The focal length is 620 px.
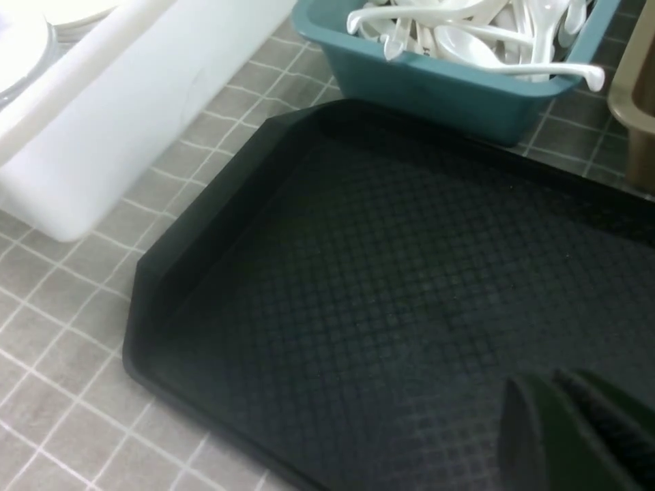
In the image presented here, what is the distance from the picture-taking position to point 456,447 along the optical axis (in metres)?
0.386

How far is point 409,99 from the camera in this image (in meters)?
0.515

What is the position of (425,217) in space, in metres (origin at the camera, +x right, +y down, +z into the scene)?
(0.077, -0.022, 0.486)

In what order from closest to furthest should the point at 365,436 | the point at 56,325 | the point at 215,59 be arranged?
1. the point at 365,436
2. the point at 56,325
3. the point at 215,59

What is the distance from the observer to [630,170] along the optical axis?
0.465m

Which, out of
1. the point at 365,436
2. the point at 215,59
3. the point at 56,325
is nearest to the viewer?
the point at 365,436

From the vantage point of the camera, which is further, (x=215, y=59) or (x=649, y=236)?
(x=215, y=59)

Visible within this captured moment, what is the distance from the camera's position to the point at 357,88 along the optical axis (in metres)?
0.542

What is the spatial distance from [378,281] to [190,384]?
15.3 centimetres

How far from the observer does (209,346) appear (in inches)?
17.51

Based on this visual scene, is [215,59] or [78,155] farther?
[215,59]

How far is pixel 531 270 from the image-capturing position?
0.450 meters

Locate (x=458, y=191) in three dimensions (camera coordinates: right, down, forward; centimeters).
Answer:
(10.4, -4.3, 49.7)

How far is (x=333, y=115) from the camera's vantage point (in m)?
0.548

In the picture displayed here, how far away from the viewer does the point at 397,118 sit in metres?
0.533

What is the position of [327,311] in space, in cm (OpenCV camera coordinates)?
(0.0, 4.8, 44.9)

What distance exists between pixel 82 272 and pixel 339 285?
0.689ft

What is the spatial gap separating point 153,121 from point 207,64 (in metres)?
0.077

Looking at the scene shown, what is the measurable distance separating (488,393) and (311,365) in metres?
0.119

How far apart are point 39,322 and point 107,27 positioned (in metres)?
0.226

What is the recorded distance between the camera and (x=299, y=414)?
0.409m

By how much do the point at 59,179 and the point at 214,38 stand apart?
0.188 m

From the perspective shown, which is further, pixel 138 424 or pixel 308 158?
pixel 308 158
